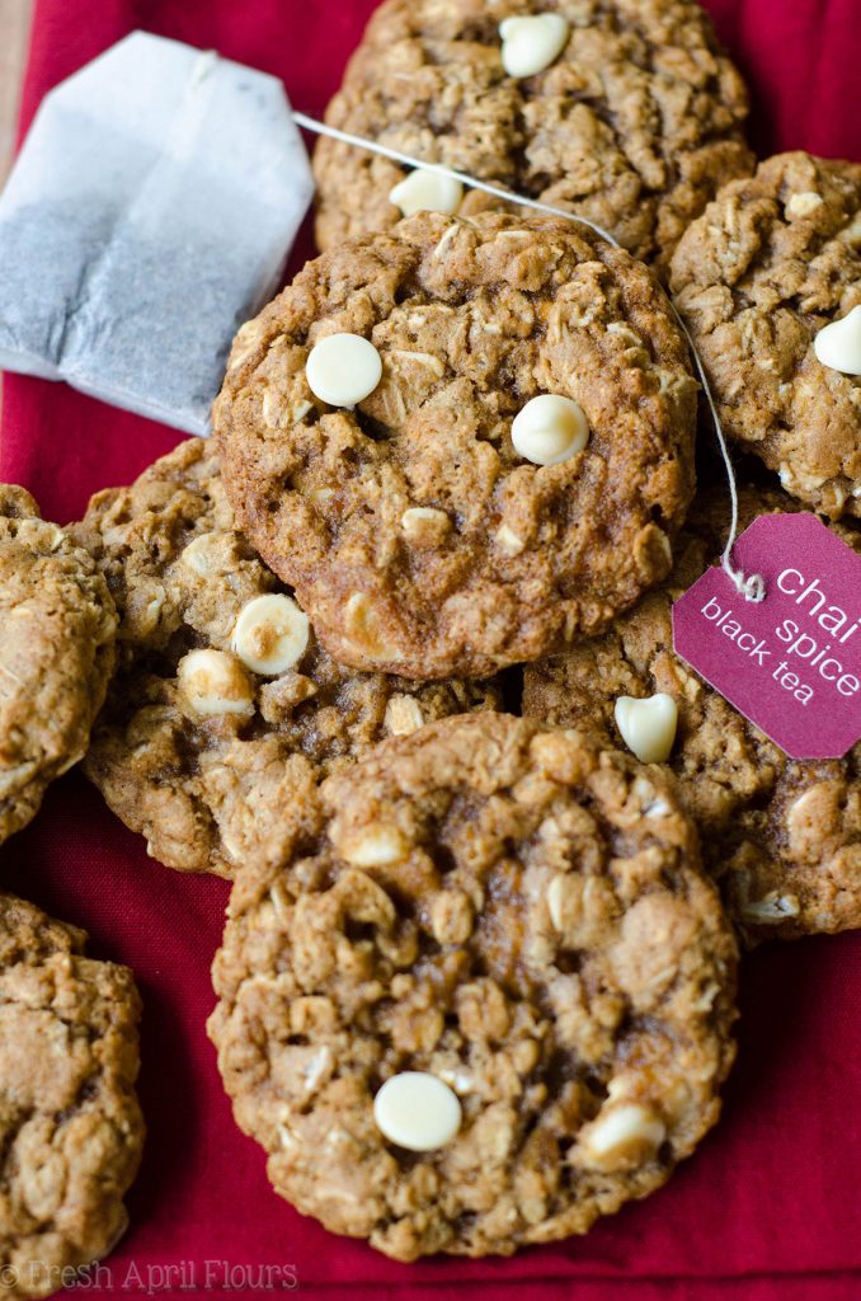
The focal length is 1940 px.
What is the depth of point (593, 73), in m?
0.339
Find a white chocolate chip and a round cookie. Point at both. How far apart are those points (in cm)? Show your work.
White chocolate chip: pixel (417, 1112), depth ~ 26.0 cm
Round cookie: pixel (479, 991), depth ~ 26.5 cm
Difference across the image ~ 1.7 cm
Depth difference = 26.5 - 26.0 = 0.5 cm
Distance = sqrt(difference across the image**2 + depth difference**2) = sqrt(1.7**2 + 0.5**2) = 1.8 cm
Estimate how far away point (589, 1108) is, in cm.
26.4
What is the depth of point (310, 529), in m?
0.288
